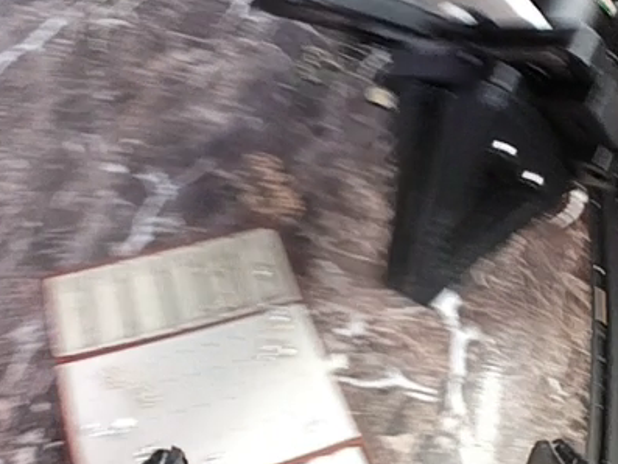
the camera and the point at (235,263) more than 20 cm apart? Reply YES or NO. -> YES
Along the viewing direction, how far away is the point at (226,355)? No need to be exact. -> about 30 cm
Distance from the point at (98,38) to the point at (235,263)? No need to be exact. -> about 31 cm
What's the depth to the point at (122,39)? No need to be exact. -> about 49 cm
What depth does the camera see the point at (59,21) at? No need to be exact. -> about 50 cm
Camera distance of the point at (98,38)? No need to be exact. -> about 49 cm
